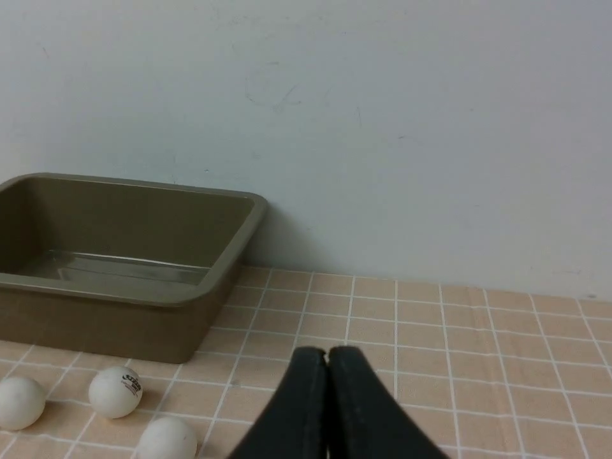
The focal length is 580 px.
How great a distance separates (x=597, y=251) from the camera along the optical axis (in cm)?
60.8

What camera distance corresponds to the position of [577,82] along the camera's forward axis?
53.3cm

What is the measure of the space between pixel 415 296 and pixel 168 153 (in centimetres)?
31.7

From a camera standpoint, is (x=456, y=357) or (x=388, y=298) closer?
(x=456, y=357)

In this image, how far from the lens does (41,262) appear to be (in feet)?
2.230

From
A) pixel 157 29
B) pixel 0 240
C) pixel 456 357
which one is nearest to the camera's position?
pixel 456 357

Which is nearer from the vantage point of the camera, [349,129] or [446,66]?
[446,66]

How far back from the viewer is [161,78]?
0.605 meters

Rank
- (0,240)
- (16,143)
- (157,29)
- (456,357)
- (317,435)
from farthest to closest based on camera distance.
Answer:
1. (16,143)
2. (0,240)
3. (157,29)
4. (456,357)
5. (317,435)

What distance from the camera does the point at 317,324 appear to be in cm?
58.5

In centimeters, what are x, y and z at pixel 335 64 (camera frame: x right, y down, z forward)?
(2.8, -16.0, 56.4)

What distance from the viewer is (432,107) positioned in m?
0.567

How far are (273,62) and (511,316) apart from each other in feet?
1.170

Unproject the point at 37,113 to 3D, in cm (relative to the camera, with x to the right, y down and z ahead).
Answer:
(-30.0, -13.0, 65.4)

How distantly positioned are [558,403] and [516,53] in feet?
1.017

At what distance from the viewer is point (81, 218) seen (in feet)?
2.246

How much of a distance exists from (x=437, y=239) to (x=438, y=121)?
13.4 cm

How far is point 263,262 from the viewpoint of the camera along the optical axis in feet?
2.273

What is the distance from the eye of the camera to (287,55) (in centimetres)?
56.9

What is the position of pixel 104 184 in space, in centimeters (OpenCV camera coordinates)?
(-22.9, -5.1, 66.1)

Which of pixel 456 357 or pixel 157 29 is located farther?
pixel 157 29

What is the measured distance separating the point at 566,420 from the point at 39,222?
0.586m

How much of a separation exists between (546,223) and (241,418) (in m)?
0.369
